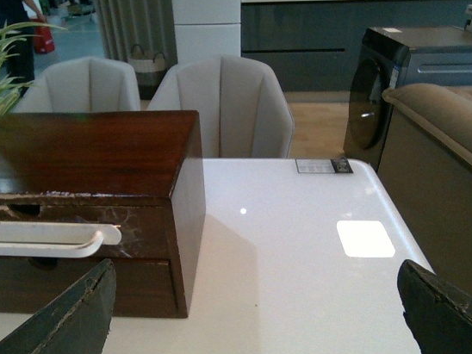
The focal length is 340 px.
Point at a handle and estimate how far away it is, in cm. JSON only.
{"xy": [33, 238], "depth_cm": 39.7}
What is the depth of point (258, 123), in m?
1.171
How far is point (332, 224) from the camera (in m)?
0.677
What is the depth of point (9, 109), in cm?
73.8
